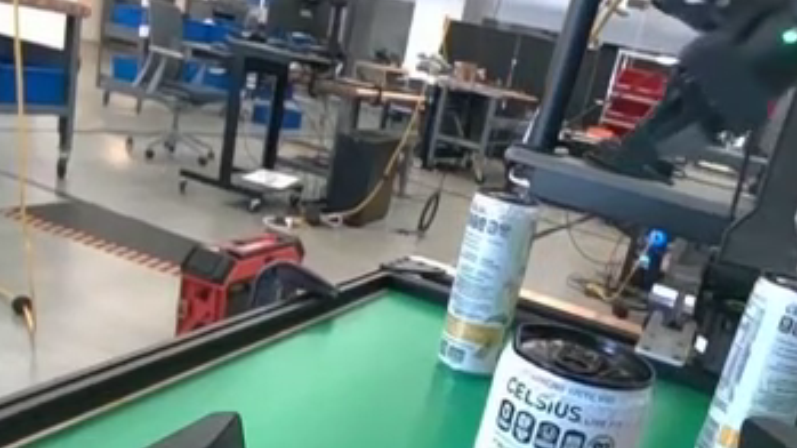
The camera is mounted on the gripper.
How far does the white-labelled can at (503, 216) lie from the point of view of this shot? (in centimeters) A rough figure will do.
Approximately 59 centimeters.
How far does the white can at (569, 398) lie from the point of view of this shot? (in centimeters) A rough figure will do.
Approximately 24 centimeters.
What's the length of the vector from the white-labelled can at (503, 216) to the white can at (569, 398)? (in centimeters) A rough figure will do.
approx 36 centimeters
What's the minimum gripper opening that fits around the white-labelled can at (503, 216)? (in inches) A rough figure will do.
Best guess: 2 inches.
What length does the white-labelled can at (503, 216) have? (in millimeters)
Looks like 154 millimeters.
